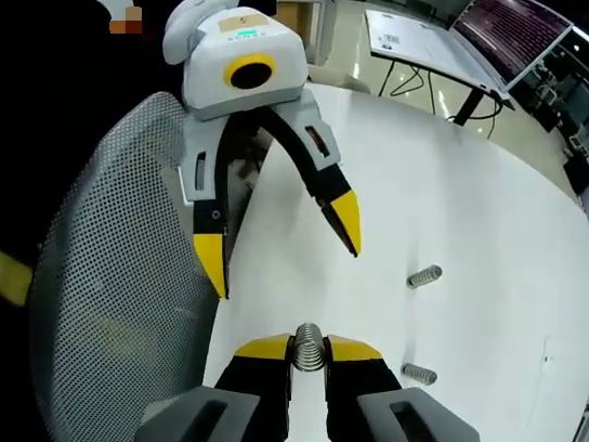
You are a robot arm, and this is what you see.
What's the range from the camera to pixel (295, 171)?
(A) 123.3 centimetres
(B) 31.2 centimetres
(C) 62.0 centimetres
(B) 31.2 centimetres

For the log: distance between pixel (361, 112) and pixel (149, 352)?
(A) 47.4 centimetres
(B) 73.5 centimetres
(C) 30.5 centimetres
(A) 47.4 centimetres

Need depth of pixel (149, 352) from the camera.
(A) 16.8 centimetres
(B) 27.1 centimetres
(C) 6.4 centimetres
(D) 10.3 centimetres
(A) 16.8 centimetres

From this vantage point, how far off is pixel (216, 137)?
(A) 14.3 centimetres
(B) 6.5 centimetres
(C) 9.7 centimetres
(A) 14.3 centimetres

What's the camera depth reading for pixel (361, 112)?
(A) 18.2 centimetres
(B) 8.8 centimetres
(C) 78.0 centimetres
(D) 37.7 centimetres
(D) 37.7 centimetres

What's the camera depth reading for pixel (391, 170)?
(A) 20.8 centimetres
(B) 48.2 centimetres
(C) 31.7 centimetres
(C) 31.7 centimetres

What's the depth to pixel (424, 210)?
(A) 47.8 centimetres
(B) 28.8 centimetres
(B) 28.8 centimetres

